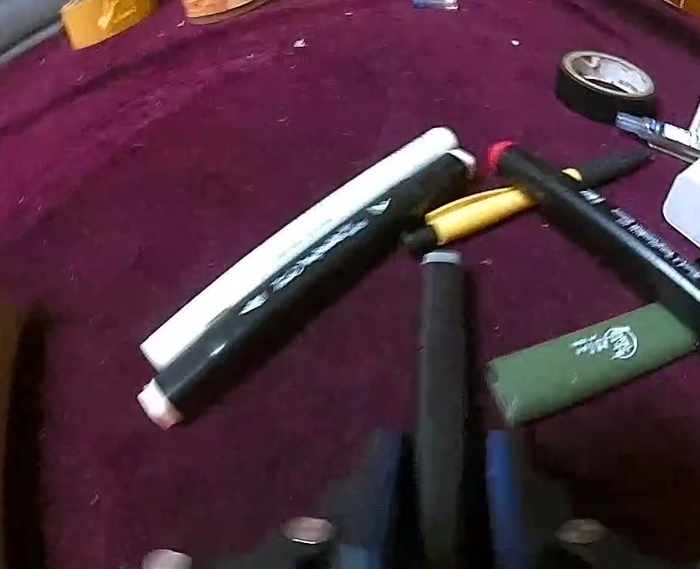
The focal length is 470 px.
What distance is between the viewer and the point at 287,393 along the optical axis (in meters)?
0.139

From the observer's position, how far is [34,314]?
0.576ft

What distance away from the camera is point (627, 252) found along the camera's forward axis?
134 millimetres

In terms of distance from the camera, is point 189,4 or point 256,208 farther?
point 189,4

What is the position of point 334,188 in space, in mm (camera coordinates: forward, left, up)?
(192, 7, 40)

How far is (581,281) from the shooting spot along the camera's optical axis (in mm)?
149

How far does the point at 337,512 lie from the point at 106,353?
11.7 centimetres

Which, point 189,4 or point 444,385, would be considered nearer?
point 444,385

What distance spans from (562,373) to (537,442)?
21mm

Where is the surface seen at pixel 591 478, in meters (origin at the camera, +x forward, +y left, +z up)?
(0.109, -0.065, -0.054)

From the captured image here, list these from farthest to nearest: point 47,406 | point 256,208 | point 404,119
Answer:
point 404,119 > point 256,208 > point 47,406

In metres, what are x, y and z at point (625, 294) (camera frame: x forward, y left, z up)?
(0.143, -0.095, -0.002)

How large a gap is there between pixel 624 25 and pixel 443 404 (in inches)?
13.21

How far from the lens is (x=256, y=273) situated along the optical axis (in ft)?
0.494

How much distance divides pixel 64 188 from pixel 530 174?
24.0 centimetres

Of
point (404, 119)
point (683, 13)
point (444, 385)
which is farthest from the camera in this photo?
point (683, 13)

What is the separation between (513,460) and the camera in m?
0.091

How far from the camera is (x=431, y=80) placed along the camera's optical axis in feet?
0.785

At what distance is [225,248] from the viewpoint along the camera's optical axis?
0.586 ft

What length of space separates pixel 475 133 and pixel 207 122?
5.57 inches

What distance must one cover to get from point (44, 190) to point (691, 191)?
0.326m

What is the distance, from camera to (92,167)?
23.5 cm

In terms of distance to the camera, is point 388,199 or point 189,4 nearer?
point 388,199
